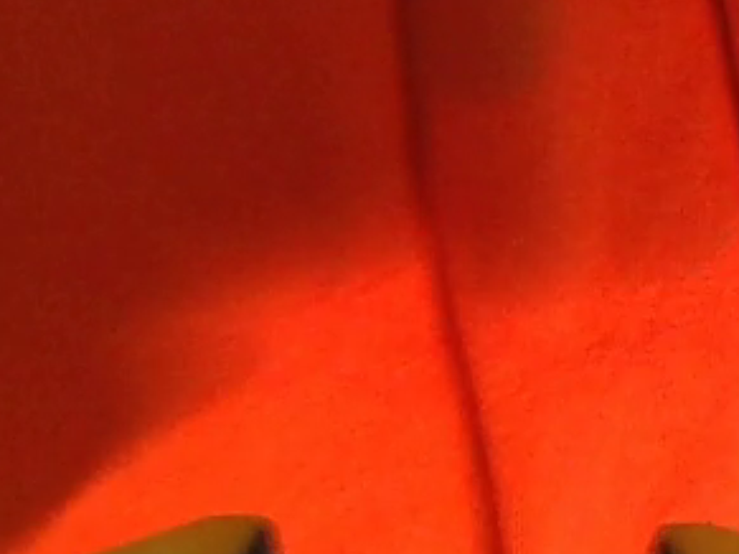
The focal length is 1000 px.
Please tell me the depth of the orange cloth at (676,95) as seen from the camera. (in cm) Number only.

11.3

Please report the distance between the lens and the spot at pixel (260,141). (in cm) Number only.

10.1

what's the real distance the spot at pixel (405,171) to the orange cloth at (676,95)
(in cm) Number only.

3.3

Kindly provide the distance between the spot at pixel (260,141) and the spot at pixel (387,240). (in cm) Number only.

1.9

